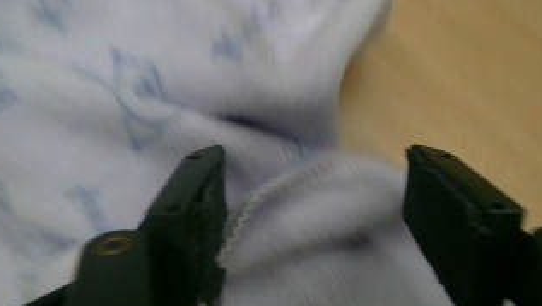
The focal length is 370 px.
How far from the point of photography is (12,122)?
5.46 inches

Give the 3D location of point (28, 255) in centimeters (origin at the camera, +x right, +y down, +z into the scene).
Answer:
(-8.3, 3.5, 12.9)

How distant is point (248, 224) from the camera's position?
0.122 metres

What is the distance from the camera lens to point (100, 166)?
5.44 inches

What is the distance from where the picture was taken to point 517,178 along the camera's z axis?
0.163 meters

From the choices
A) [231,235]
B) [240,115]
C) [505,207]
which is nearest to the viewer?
[505,207]

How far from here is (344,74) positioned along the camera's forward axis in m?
0.179

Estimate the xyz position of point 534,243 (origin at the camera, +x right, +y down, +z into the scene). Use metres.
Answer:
(0.046, 0.016, 0.063)

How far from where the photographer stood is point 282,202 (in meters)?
0.127

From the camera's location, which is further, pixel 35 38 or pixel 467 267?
pixel 35 38

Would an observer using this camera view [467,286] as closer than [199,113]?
Yes

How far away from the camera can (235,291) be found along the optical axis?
0.121 meters

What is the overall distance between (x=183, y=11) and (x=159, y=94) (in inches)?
1.80

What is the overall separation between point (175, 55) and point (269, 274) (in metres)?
0.096

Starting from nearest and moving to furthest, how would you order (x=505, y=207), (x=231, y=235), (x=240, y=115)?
(x=505, y=207) → (x=231, y=235) → (x=240, y=115)

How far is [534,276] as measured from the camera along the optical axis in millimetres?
60

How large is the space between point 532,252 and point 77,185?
134 mm

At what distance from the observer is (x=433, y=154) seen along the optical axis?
0.092 meters

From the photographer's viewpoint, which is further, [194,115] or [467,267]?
[194,115]

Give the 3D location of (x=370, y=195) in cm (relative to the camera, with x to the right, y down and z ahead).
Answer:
(3.4, 1.5, 12.8)

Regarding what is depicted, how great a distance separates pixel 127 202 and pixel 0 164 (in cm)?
4.8

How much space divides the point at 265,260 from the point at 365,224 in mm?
37
